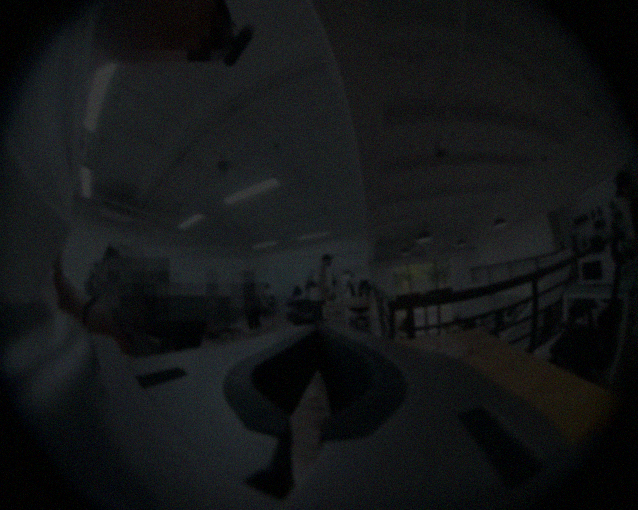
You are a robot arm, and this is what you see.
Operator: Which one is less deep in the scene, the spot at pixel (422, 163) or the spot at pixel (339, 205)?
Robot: the spot at pixel (422, 163)
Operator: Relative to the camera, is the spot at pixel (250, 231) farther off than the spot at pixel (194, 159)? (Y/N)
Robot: Y
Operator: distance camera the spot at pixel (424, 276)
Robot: 6.59 metres
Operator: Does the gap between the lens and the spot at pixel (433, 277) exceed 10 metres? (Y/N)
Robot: N
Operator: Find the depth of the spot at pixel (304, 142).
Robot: 2.36 metres
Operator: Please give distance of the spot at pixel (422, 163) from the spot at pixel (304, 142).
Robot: 2.75 metres
